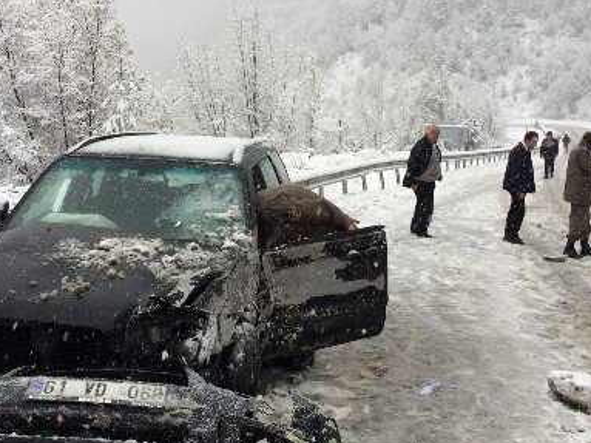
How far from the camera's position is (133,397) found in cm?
251

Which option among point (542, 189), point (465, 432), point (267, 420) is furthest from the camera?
point (542, 189)

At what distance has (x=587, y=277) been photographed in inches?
342

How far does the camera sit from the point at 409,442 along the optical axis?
12.8 ft

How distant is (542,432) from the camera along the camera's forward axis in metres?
4.08

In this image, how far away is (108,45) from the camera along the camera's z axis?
61.0ft

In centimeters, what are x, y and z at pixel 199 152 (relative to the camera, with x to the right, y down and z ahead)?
(-71, -52, 482)

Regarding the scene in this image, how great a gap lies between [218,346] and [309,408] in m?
0.66

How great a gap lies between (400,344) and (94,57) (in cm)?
1564

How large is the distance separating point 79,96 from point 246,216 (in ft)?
50.4

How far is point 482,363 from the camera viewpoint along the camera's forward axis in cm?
530

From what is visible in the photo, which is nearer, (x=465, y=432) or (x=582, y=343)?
(x=465, y=432)

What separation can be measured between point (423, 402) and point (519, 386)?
0.81 meters

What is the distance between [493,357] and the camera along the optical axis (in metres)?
5.45

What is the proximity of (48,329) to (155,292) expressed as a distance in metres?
0.48

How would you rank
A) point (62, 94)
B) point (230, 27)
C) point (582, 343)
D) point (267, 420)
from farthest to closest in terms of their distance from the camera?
point (230, 27) → point (62, 94) → point (582, 343) → point (267, 420)

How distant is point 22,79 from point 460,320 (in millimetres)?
14675

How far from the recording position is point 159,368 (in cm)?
297

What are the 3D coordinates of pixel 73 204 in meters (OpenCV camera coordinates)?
(-1.52, -0.12, 4.42)

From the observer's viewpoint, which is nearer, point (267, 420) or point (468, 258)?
point (267, 420)

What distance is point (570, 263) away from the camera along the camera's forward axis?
378 inches

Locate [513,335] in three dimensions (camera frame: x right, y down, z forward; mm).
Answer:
(1990, 1039, 6077)

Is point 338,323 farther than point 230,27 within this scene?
No
